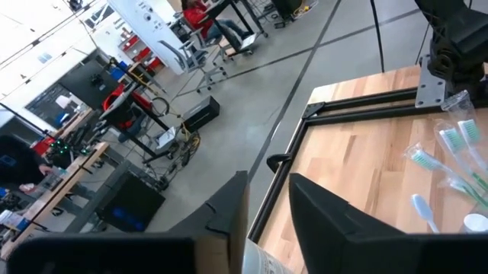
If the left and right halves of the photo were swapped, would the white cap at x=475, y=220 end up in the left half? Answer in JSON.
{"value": "yes"}
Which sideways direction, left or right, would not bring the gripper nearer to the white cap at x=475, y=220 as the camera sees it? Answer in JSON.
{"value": "left"}
